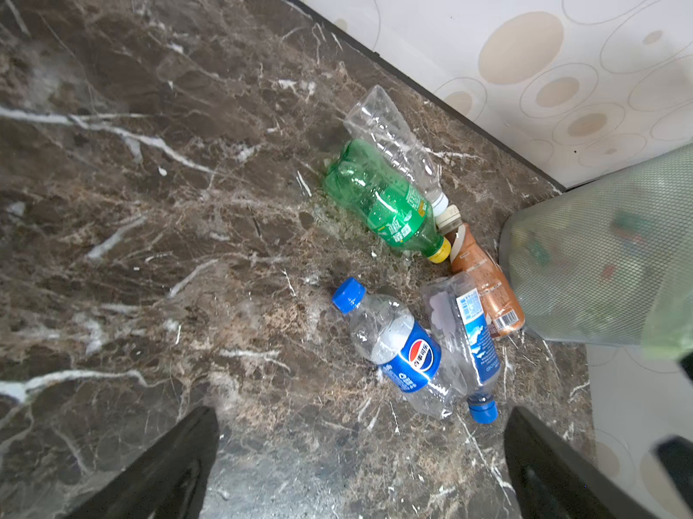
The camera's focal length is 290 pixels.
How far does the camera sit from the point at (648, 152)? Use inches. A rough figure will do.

It's roughly 21in from the lens.

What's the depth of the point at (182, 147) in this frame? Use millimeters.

It's about 246mm away.

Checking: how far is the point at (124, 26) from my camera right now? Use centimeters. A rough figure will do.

About 24cm from the camera.

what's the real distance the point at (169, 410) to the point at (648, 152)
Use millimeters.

About 850mm, straight-line.

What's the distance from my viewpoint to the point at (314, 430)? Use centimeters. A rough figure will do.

The camera is 26cm from the point at (314, 430).

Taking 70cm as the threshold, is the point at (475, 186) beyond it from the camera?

No

